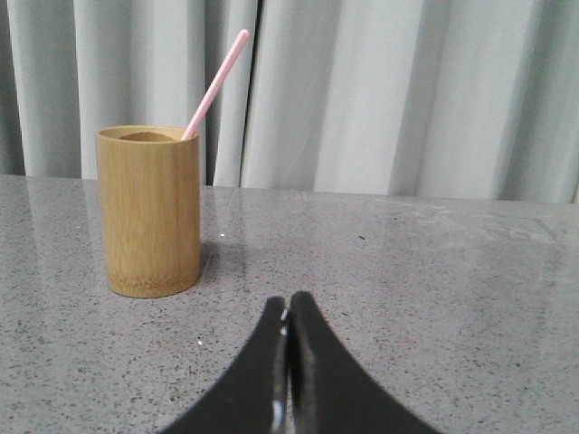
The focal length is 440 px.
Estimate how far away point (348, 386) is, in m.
0.072
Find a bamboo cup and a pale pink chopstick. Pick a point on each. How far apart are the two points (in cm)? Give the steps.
Bamboo cup: at (147, 166), depth ~ 32.3 cm
Pale pink chopstick: at (242, 38), depth ~ 35.7 cm
Difference in the image plane ~ 12.4 cm
Depth difference = 35.7 - 32.3 = 3.4 cm
Distance = sqrt(difference in the image plane**2 + depth difference**2) = sqrt(12.4**2 + 3.4**2) = 12.9 cm
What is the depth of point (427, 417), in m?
0.259
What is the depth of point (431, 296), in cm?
39.7
